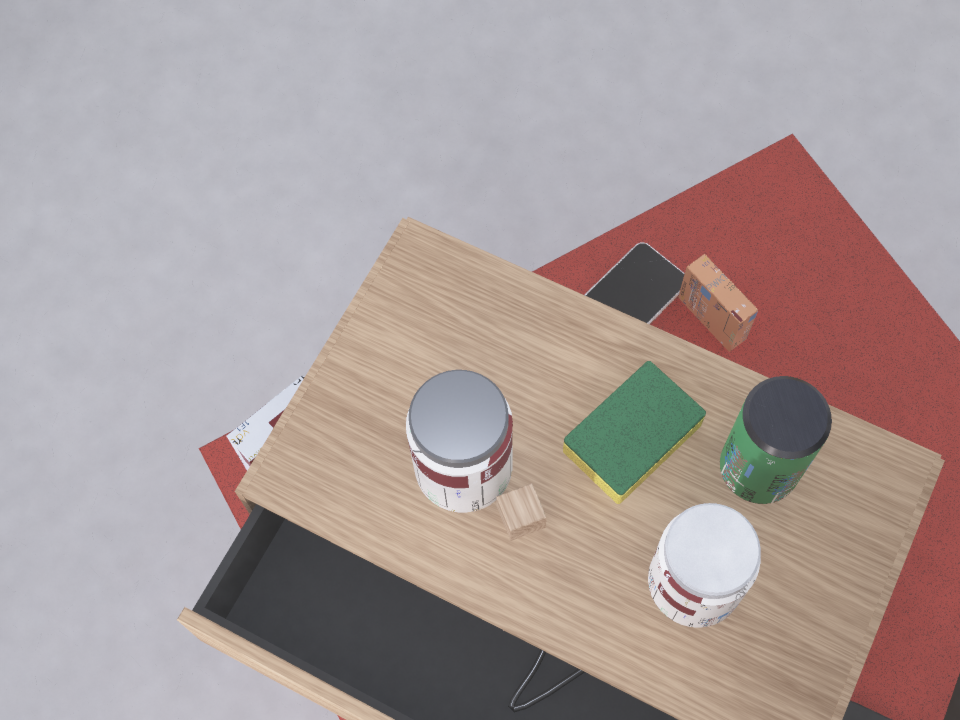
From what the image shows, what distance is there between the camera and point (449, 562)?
3.406 feet

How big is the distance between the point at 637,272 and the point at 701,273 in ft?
0.327

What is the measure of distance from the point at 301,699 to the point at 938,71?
61.05 inches

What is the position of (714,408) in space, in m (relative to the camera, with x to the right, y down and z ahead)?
(0.199, 0.041, 1.086)

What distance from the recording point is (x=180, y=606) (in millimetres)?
1955

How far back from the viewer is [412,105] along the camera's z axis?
2306 mm

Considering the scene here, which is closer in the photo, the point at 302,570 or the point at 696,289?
the point at 302,570

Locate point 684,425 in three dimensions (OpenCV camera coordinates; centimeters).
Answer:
(16.7, 5.4, 104.8)

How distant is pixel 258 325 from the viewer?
2139 millimetres

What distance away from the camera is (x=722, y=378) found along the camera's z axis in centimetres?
109.7

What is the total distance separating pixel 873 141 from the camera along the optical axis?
7.400 ft

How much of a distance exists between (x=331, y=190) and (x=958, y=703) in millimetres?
1433

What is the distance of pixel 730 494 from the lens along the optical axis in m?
1.056

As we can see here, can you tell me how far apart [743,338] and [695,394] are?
14.20 inches

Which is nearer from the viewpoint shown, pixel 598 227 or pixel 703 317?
pixel 703 317

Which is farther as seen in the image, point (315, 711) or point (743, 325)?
point (315, 711)

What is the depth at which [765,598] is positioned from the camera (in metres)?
1.021
